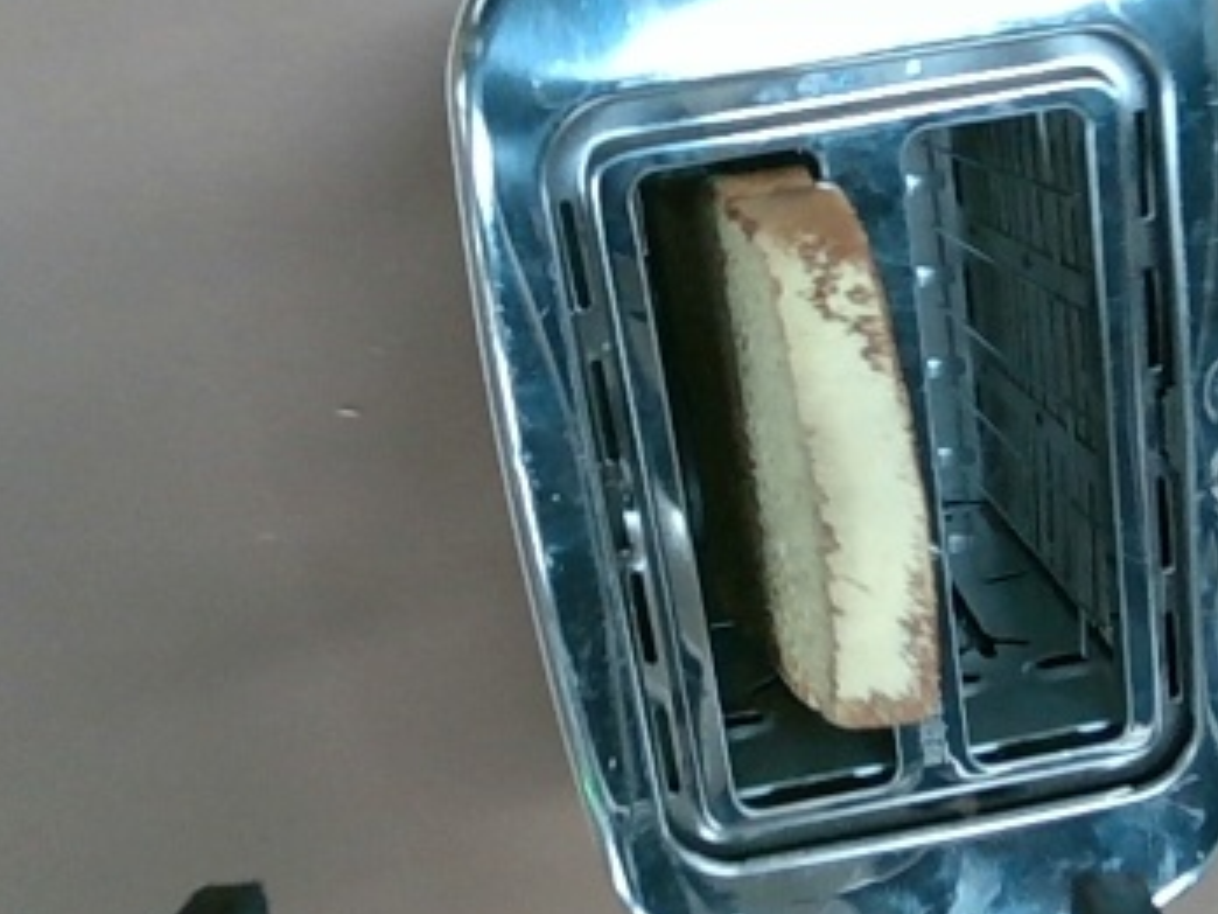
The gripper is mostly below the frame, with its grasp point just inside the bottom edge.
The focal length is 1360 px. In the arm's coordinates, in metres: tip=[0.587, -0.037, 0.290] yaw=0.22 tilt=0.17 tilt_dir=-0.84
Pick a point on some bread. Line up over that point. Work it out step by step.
Bread: pixel (820, 411)
Spot straight below the gripper: (656, 559)
Gap right in the image ≈ 0.028 m
Gap up in the image ≈ 0.041 m
Image right, in the arm's axes = (cos(yaw), sin(yaw)) = (cos(0.22), sin(0.22)) = (0.976, 0.218)
Image up, in the arm's axes = (-sin(yaw), cos(yaw)) = (-0.218, 0.976)
Move = gap right × image right + gap up × image up = 0.028 × (0.976, 0.218) + 0.041 × (-0.218, 0.976) = (0.018, 0.046) m
Target = tip + move = (0.587, -0.037) + (0.018, 0.046) = (0.605, 0.009) m
Length of the move = √(0.018² + 0.046²) = 0.049 m
Lined up before the move (within 0.02 m)? 0.049 ≥ 0.02, so no
